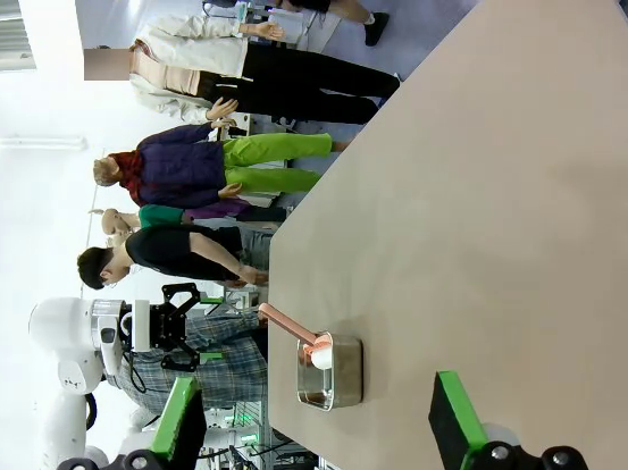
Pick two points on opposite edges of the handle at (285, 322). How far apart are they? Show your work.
Real span ≈ 10.5 cm
Opposite edges: (260, 306), (313, 341)
Apparent span = √((313 - 260)² + (341 - 306)²) = 64 px
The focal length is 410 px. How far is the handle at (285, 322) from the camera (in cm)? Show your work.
Depth = focal length · real span / apparent span = 410 · 10.5 / 64 = 67.3 cm
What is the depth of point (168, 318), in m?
0.62
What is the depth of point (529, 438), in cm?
31.4
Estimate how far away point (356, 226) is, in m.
0.71
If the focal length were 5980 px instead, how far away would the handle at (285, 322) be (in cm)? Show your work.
Depth = focal length · real span / apparent span = 5980 · 10.5 / 64 = 981.1 cm
